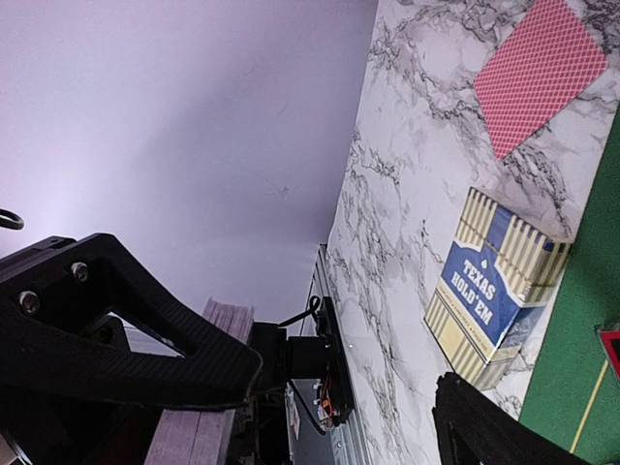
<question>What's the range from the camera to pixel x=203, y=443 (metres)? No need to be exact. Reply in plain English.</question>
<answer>The camera is 0.05 metres from pixel x=203, y=443.</answer>
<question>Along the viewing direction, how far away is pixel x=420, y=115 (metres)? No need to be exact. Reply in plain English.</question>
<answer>It's roughly 0.26 metres from the lens.</answer>
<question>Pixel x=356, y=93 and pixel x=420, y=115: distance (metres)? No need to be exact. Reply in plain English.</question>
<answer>Just about 0.23 metres.</answer>
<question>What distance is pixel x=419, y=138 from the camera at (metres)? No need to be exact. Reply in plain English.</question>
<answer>Roughly 0.26 metres.</answer>
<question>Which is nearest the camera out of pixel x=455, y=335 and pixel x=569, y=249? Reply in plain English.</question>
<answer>Pixel x=569, y=249 is nearer the lens.</answer>
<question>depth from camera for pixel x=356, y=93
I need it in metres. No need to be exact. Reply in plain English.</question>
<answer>It's 0.47 metres away.</answer>
